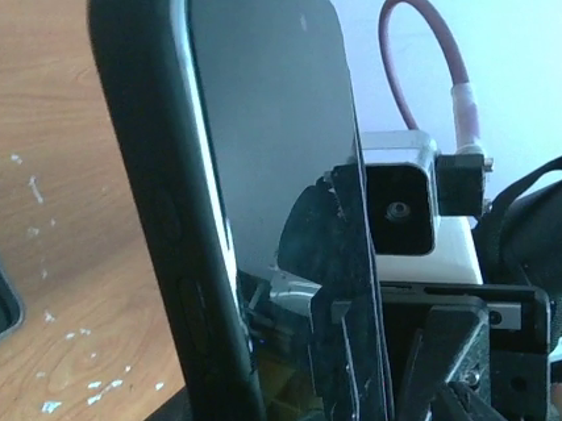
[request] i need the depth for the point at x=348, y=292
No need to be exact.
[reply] Looking through the camera, the point at x=348, y=292 is about 12 centimeters away.
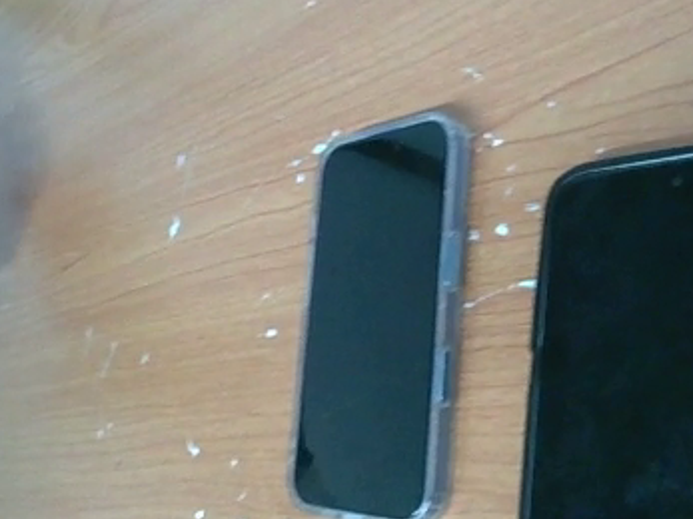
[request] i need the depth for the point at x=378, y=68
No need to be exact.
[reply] Looking through the camera, the point at x=378, y=68 is about 34 centimeters away.
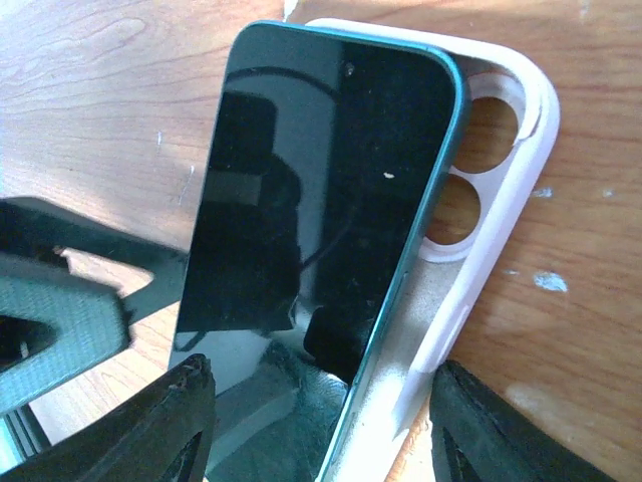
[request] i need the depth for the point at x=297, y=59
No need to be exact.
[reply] Looking through the camera, the point at x=297, y=59 is about 10 centimeters away.
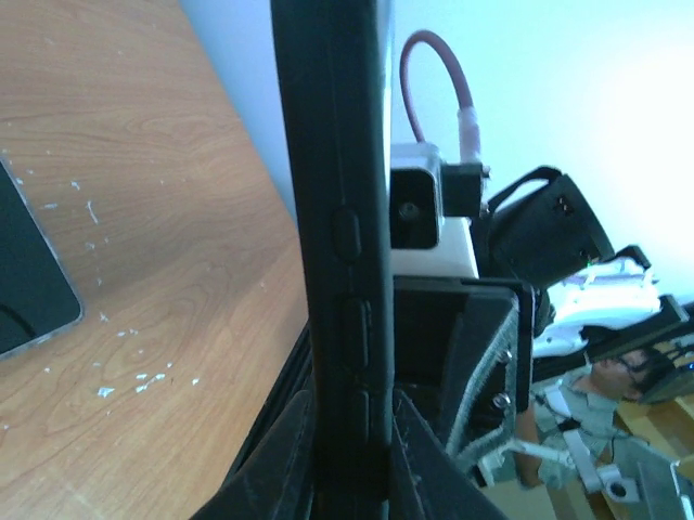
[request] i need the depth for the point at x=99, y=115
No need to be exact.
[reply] Looking through the camera, the point at x=99, y=115 is about 39 centimeters away.
